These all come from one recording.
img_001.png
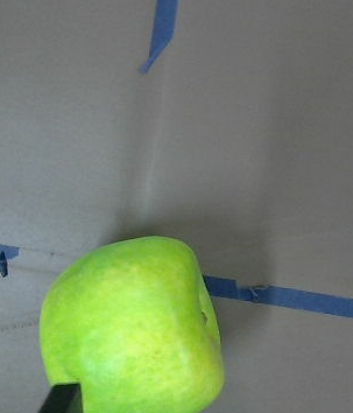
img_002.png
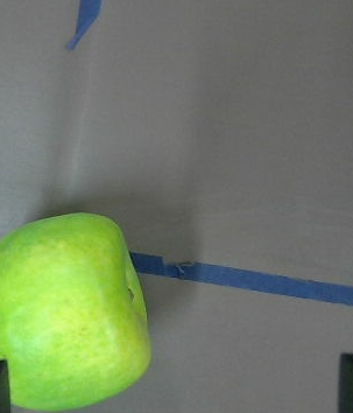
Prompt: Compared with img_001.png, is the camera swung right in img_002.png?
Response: Yes

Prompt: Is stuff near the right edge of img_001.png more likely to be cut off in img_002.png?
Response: No

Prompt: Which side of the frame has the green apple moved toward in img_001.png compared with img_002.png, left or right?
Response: Right

